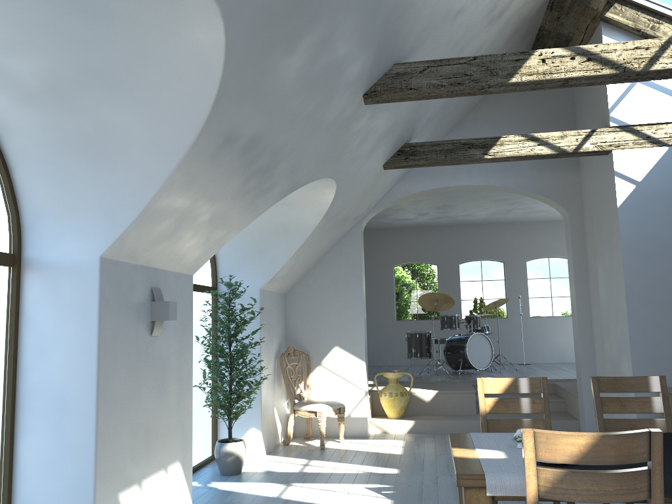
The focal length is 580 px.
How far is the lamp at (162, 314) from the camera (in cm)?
393.2
